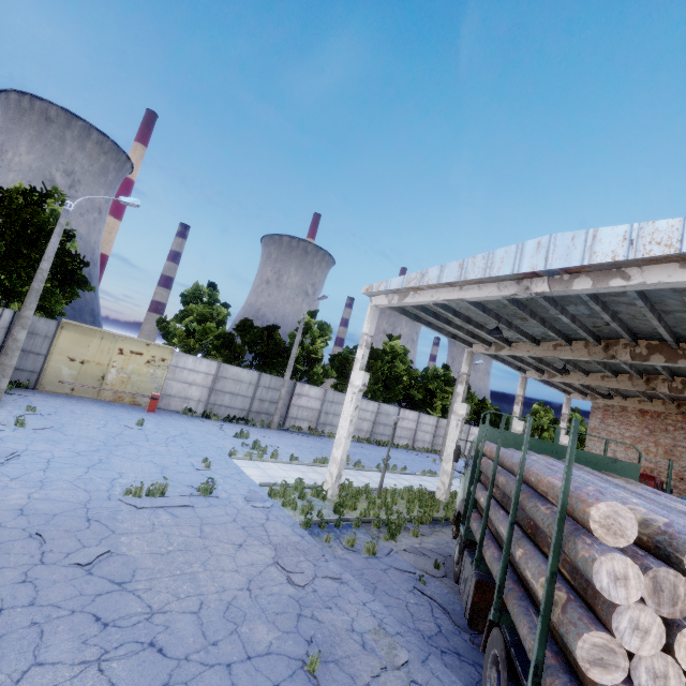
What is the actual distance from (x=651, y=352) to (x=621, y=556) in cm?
1315

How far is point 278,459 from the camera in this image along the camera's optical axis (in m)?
16.6

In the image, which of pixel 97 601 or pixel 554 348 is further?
pixel 554 348

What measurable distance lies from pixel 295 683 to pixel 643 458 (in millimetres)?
26324

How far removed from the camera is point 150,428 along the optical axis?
1625 cm

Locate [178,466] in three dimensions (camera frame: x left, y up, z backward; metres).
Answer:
(5.73, -4.31, -11.95)

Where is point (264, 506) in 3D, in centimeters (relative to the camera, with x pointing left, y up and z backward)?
(234, -486, -1020)

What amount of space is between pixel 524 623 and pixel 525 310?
33.4 feet

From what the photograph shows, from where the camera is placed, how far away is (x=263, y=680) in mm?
4566

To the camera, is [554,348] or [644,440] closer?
[554,348]

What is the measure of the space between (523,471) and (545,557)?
982 mm

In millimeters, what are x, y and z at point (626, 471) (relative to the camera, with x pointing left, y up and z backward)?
(-6135, -2772, -7422)

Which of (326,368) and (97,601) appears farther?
(326,368)

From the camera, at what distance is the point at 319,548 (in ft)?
28.4

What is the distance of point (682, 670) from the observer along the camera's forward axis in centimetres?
251

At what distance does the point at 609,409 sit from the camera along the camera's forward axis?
23.9 metres

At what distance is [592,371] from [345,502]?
50.3ft

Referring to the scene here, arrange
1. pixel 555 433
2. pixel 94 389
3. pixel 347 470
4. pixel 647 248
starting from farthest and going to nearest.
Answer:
pixel 94 389 → pixel 347 470 → pixel 555 433 → pixel 647 248

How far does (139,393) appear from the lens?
2073cm

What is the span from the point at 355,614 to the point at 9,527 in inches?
260

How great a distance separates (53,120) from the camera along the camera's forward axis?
222ft

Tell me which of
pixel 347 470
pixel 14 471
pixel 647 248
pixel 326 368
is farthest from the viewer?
pixel 326 368

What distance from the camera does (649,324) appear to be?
11070mm
